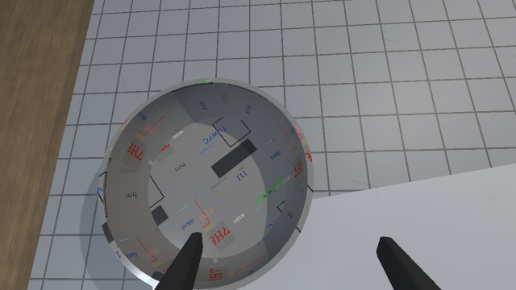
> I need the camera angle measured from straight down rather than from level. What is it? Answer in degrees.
17
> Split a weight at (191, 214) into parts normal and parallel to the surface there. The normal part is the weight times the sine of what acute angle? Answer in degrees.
90
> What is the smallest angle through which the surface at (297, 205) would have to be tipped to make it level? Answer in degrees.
76
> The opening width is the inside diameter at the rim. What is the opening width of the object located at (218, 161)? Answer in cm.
12.8
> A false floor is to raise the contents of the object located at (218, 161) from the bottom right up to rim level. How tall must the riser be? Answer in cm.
3.7
